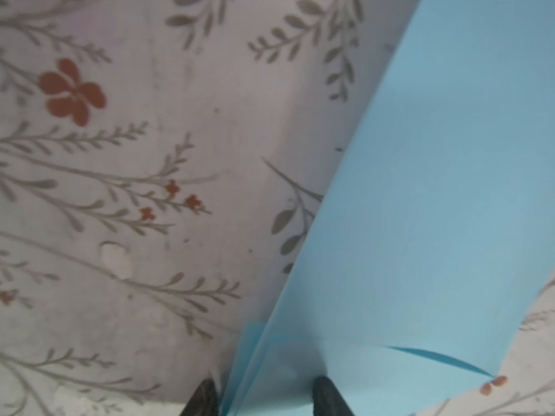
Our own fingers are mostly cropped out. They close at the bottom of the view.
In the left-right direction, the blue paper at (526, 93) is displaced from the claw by 2.9in right.
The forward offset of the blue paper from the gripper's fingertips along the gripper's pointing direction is 0.9in.
